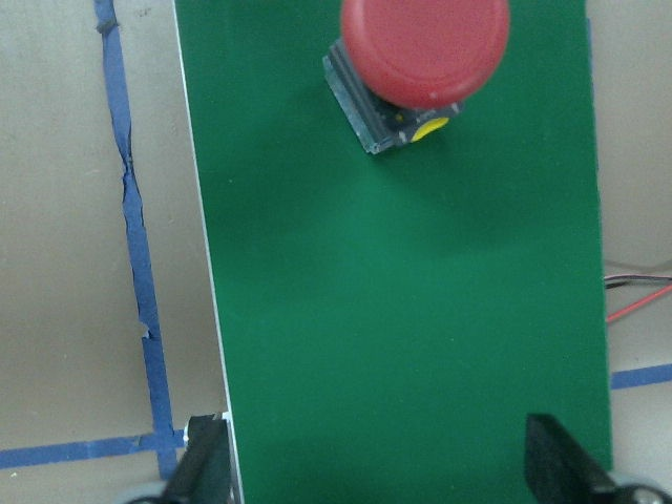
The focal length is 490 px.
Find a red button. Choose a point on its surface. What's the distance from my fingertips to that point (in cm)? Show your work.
Where the fingertips would meet: pixel (374, 427), depth ≈ 16.0 cm
Red button: pixel (423, 53), depth ≈ 11.2 cm
Forward = object depth - fingertip depth = 11.2 - 16.0 = -4.8 cm
Right of the fingertips ≈ 0.8 cm
Down from the fingertips ≈ -10.3 cm
Straight-line distance = sqrt(forward^2 + right^2 + down^2) = sqrt((-4.8)^2 + 0.8^2 + (-10.3)^2) = 11.4 cm
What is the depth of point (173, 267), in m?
0.252
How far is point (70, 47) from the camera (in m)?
0.240
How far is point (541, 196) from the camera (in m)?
0.184
